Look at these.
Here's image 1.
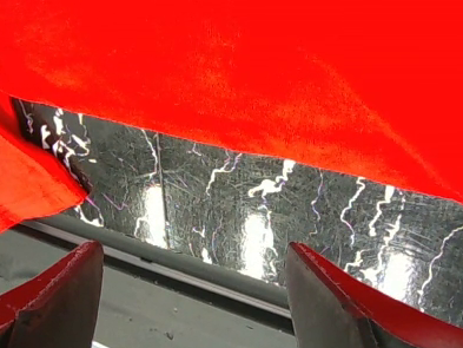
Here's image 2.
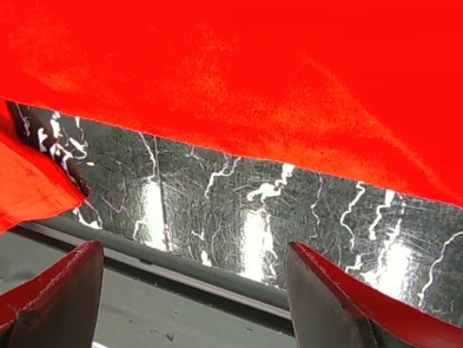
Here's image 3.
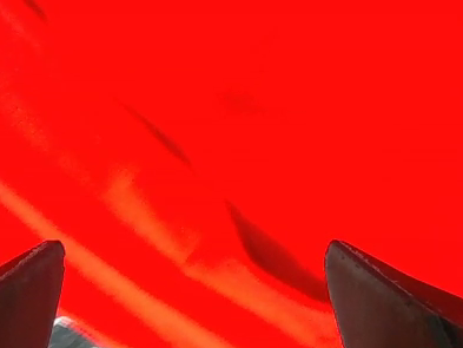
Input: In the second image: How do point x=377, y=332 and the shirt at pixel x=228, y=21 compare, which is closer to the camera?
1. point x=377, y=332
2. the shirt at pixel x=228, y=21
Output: 1
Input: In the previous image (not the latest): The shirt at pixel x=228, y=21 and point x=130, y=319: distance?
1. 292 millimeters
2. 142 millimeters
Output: 1
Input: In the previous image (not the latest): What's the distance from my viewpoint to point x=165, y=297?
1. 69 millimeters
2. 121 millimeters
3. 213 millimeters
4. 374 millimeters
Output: 4
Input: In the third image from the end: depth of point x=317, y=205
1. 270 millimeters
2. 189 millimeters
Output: 1
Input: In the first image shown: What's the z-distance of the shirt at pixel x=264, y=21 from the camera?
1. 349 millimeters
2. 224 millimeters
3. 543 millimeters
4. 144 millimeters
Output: 2
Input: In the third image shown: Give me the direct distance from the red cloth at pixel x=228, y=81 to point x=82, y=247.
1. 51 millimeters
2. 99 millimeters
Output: 2
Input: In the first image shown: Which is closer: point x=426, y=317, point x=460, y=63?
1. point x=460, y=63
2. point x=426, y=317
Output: 2
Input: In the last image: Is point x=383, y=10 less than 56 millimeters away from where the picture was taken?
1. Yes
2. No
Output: 2
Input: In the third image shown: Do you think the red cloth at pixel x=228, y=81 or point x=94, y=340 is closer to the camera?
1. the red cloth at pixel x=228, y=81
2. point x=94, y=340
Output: 1
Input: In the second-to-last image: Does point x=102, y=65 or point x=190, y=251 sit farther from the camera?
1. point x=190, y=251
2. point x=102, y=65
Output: 1
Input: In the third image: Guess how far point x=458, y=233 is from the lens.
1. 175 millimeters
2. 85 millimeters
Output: 1
